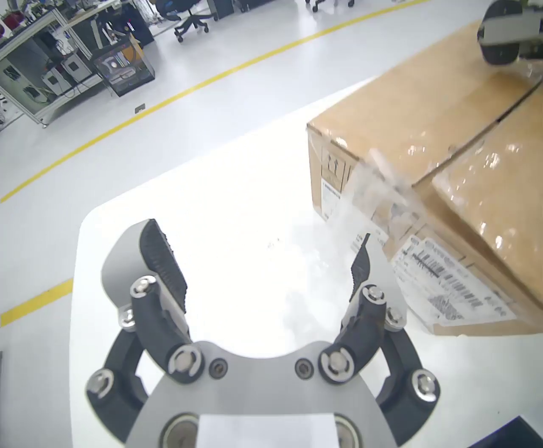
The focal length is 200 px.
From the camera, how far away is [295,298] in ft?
0.94

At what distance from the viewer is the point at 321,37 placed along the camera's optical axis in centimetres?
181.2

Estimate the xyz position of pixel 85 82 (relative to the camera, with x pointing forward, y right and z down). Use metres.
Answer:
(2.213, -2.128, -1.703)

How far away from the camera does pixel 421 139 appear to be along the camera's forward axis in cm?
16.9

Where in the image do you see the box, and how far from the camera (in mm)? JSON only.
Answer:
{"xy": [425, 127], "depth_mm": 173}

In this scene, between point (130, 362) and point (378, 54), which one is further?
point (378, 54)

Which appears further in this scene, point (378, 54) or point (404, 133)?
point (378, 54)

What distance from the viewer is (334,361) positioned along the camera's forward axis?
5.8cm

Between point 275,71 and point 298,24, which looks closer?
point 275,71

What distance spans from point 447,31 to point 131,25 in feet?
12.38

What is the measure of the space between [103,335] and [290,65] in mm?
2140

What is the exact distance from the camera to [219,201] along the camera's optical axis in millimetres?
397

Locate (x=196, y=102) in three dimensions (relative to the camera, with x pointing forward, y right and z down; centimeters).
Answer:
(172.7, -59.2, -108.0)

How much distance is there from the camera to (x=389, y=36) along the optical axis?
1.62 metres

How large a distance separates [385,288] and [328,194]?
7.28 inches

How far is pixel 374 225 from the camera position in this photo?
0.20 m

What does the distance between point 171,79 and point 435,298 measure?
271.5cm

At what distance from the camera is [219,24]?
251.1 cm
